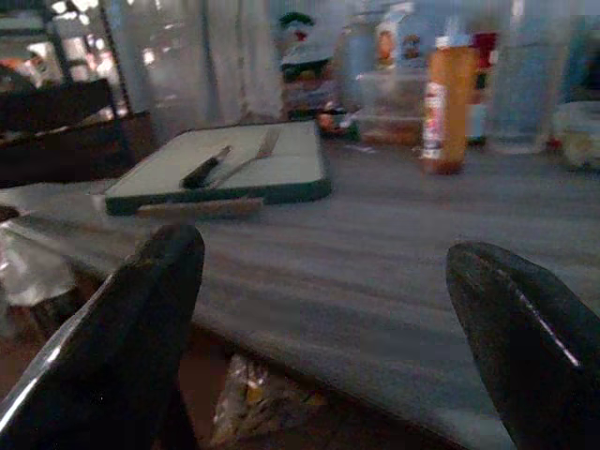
Input: How far is pixel x=267, y=125 from me, looking through this camera?
A. 366 mm
B. 1532 mm
C. 749 mm
D. 179 mm
Output: C.
Input: How far does pixel x=476, y=140 lie from the point of view of this shot?
A. 1240 mm
B. 570 mm
C. 262 mm
Output: B.
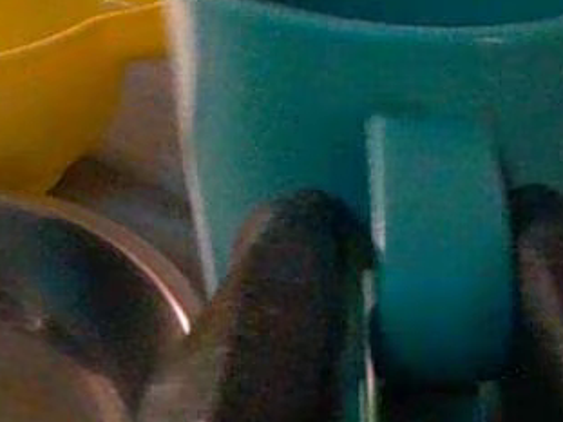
Input: How far is pixel x=283, y=319 from me, looking through this camera?
A. 131 mm
B. 250 mm
C. 68 mm
Output: C.
Input: How far does pixel x=390, y=417 lie from the point of view of this shot?
A. 49 mm
B. 144 mm
C. 84 mm
Output: C.
